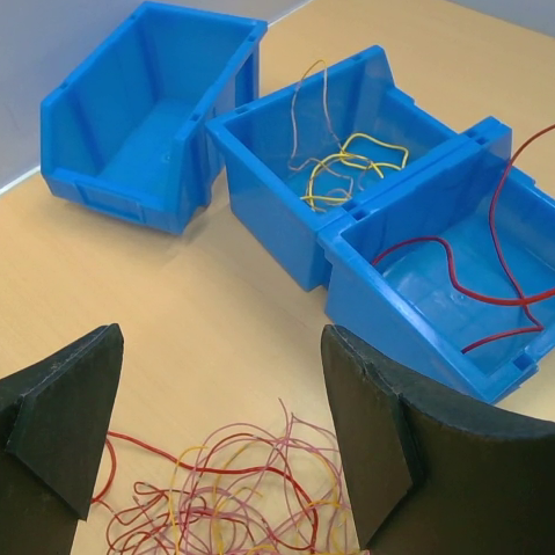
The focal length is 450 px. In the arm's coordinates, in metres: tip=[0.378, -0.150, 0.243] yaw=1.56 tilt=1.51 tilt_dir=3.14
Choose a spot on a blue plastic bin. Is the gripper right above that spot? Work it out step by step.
Blue plastic bin: at (131, 154)
Where the gripper would land: (251, 483)
Offset right in the image ≈ -0.133 m
Offset up in the image ≈ 0.355 m
Image right, in the arm's axes = (cos(yaw), sin(yaw)) = (cos(1.56), sin(1.56)) = (0.011, 1.000)
Image up, in the arm's axes = (-sin(yaw), cos(yaw)) = (-1.000, 0.011)
Move = offset right * image right + offset up * image up = -0.133 * (0.011, 1.000) + 0.355 * (-1.000, 0.011) = (-0.356, -0.129) m
New position = tip + move = (0.378, -0.150) + (-0.356, -0.129) = (0.022, -0.279) m
Length of the move = sqrt((-0.356)^2 + (-0.129)^2) = 0.379 m
Lined up (within 0.02 m)? 0.379 >= 0.02, so no
